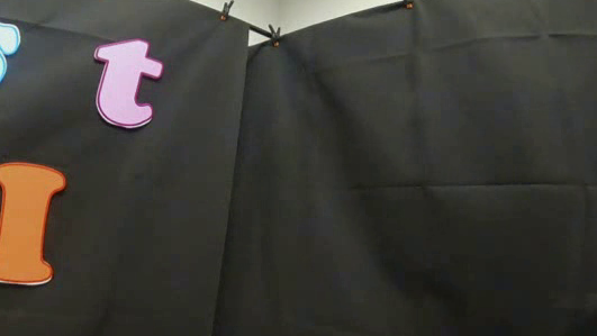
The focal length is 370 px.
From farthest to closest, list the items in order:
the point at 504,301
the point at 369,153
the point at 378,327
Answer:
the point at 369,153 → the point at 378,327 → the point at 504,301

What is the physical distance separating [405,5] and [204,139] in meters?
0.655

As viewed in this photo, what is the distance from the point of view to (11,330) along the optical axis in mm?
511

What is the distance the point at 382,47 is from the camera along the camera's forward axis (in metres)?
0.799

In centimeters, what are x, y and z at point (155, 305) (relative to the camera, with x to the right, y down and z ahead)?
(-33.0, 36.9, 74.5)

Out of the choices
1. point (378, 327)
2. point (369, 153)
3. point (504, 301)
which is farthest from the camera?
point (369, 153)

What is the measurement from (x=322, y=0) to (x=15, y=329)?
67.10 inches

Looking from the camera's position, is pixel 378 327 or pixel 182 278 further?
pixel 182 278

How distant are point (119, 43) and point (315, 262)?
0.712 meters

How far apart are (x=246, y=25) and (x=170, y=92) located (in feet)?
1.264

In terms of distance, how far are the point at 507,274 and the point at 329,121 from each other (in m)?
0.530

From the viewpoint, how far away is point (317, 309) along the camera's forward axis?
0.692 m

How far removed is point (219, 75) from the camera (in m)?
0.917

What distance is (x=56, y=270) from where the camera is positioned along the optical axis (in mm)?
601

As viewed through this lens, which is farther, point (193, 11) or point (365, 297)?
point (193, 11)

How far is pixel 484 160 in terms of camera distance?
593 mm

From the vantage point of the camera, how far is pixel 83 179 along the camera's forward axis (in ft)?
2.129

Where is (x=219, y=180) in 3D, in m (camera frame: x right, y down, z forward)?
(-0.200, 0.035, 0.903)

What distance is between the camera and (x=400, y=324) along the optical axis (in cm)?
58.9

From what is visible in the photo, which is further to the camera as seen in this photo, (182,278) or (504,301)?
(182,278)

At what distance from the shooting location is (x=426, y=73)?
71.1 cm

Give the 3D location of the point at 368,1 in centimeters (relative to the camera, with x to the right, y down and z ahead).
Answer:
(30.9, -73.3, 125.3)

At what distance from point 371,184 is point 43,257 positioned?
0.701 meters
